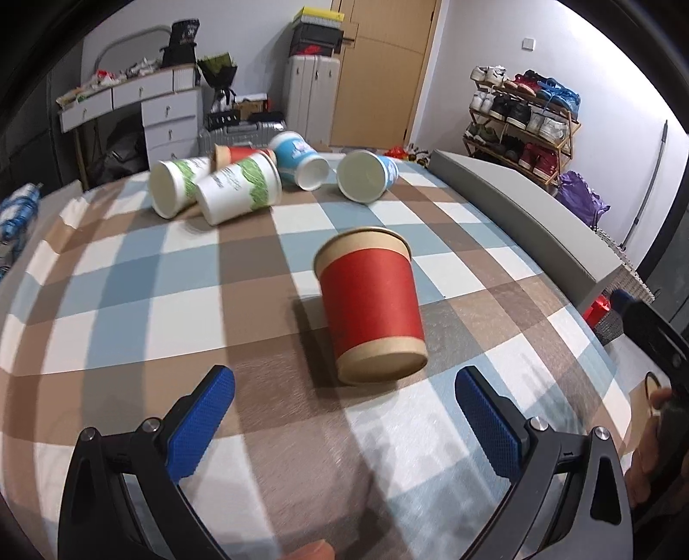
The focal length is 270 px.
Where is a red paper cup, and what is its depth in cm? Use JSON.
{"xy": [370, 302], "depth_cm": 14.1}
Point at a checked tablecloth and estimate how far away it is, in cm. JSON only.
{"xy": [129, 302], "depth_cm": 17.2}
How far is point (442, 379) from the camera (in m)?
0.173
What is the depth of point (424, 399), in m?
0.160
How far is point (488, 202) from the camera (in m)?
0.394
